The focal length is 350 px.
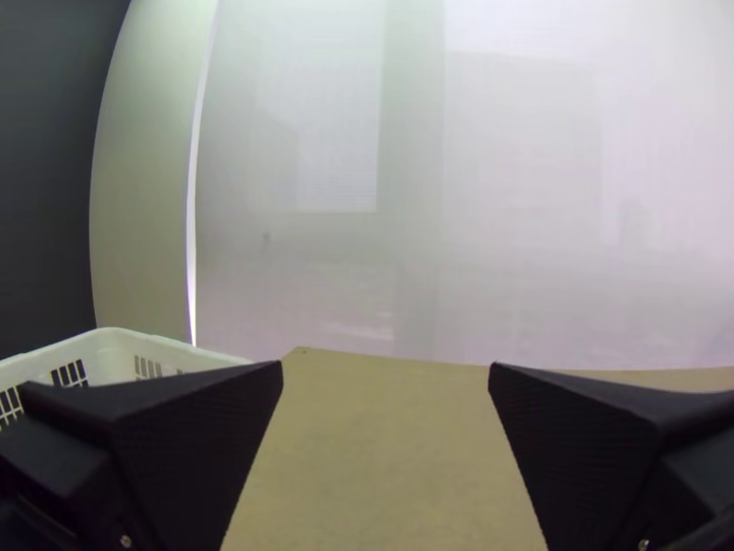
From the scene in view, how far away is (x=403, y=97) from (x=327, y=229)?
30.4 cm

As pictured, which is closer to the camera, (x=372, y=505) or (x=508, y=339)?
(x=372, y=505)

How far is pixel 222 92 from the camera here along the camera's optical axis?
71.8 cm

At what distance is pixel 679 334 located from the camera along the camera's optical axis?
1.771ft

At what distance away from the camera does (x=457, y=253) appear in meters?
0.645

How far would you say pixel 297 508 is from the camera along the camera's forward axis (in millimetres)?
210

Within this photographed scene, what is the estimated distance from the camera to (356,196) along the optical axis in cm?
67.5

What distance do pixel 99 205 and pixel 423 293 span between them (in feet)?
3.479

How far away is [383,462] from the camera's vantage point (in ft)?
0.884

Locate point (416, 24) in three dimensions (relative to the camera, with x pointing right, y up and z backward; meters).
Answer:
(0.095, 0.521, -0.591)

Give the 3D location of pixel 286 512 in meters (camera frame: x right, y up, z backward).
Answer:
(-0.059, -0.168, -0.205)

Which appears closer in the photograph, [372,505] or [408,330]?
[372,505]

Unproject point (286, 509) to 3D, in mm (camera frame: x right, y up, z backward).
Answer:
(-60, -168, -208)

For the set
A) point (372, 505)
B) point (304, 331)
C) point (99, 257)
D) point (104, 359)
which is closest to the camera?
point (372, 505)

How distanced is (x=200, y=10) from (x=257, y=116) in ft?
1.519

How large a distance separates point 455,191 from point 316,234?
11.29 inches

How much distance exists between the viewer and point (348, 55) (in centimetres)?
63.4

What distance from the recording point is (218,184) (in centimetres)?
75.1

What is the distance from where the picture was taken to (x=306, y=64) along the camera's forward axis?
658 mm

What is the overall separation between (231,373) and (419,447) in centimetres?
26.2

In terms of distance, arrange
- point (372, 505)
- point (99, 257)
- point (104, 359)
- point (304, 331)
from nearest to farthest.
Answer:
point (372, 505) → point (104, 359) → point (304, 331) → point (99, 257)

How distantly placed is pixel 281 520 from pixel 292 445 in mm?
94

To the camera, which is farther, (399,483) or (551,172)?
(551,172)
